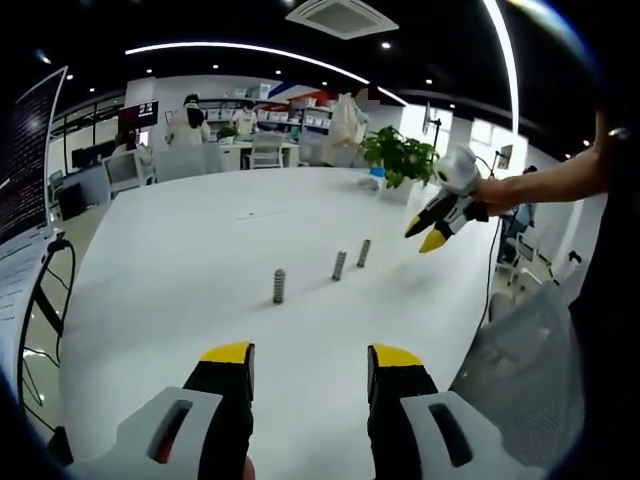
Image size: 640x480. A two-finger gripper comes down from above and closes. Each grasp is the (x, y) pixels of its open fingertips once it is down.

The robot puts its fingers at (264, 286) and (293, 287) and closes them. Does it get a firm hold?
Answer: Yes

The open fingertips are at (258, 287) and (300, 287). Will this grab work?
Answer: Yes

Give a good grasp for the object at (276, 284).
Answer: [[267, 288], [291, 287]]

